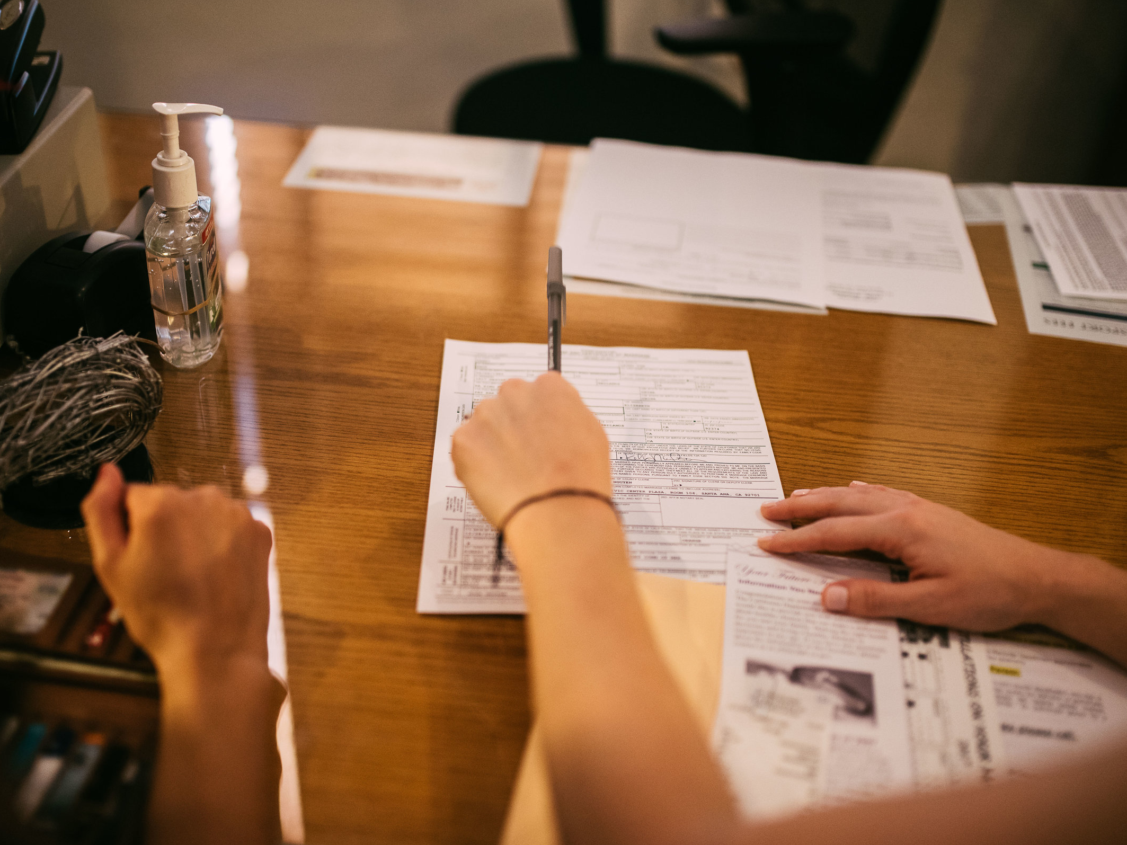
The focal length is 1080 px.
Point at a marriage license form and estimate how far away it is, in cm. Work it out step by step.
Pixel: (653, 464)
Edge pixels: (427, 507), (766, 433)
Size in the image = √((766 - 427)² + (507 - 433)²) = 347 px
Physical size ≈ 23.4 cm
Distance = focal length × physical size / size in the image = 1080 × 23.4 / 347 = 72.8 cm
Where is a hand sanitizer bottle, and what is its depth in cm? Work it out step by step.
Pixel: (183, 252)
Edge pixels: (172, 105), (191, 366)
Size in the image = √((191 - 172)² + (366 - 105)²) = 262 px
Physical size ≈ 18.3 cm
Distance = focal length × physical size / size in the image = 1080 × 18.3 / 262 = 75.4 cm
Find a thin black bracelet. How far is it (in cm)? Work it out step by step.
Pixel: (536, 501)
Edge pixels: (495, 544), (589, 488)
Size in the image = √((589 - 495)² + (544 - 488)²) = 109 px
Physical size ≈ 6.2 cm
Distance = focal length × physical size / size in the image = 1080 × 6.2 / 109 = 61.4 cm
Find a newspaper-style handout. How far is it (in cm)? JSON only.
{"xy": [891, 693], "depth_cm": 58.7}
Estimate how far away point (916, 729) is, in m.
0.574
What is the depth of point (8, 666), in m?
0.560
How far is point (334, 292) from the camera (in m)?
0.875
